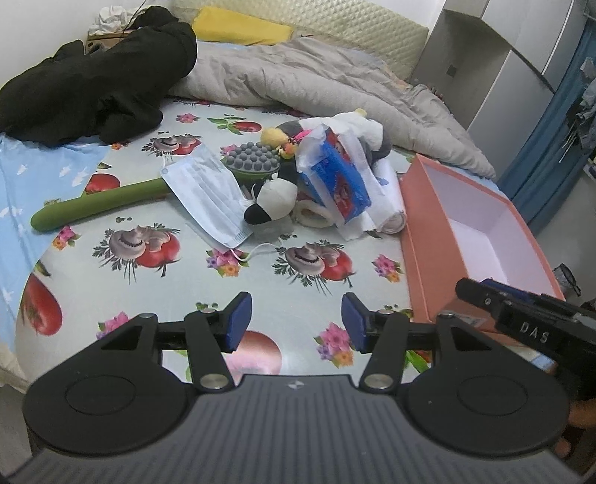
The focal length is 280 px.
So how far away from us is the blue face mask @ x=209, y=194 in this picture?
40.0 cm

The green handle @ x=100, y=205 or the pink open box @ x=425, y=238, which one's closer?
the green handle

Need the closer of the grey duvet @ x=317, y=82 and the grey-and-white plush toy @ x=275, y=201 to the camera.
the grey-and-white plush toy

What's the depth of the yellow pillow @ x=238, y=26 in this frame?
134.2 cm

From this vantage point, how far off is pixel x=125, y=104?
43.0 cm

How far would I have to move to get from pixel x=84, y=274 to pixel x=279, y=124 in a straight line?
56.0 cm

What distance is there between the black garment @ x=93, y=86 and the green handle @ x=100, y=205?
29.1 cm

